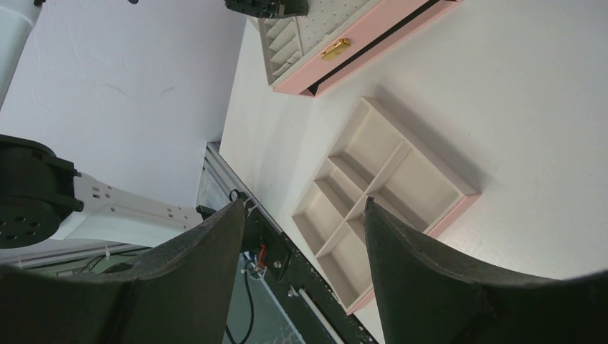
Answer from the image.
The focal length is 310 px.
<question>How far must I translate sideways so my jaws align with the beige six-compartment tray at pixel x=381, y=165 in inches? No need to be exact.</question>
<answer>right 4</answer>
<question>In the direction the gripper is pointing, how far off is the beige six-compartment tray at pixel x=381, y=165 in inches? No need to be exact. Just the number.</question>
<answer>6</answer>
